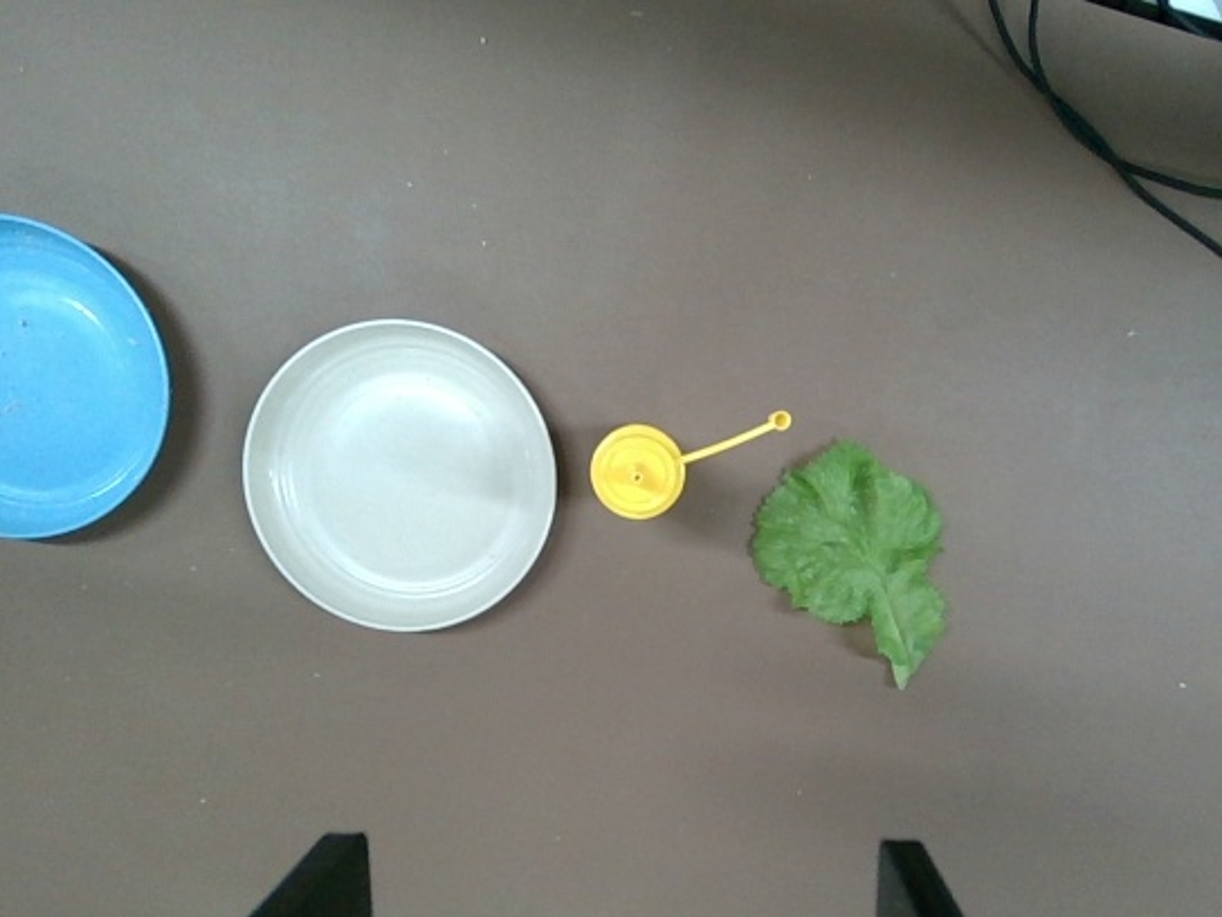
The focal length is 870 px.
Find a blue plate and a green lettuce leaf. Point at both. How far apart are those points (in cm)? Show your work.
Blue plate: at (66, 371), depth ≈ 55.2 cm
Green lettuce leaf: at (850, 529), depth ≈ 57.9 cm
Difference in the image plane ≈ 51.6 cm
Depth difference = 57.9 - 55.2 = 2.7 cm
Straight-line distance = sqrt(difference in the image plane^2 + depth difference^2) = sqrt(51.6^2 + 2.7^2) = 51.7 cm
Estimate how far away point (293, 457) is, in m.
0.560
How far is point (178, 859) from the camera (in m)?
0.611
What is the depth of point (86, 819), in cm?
60.4
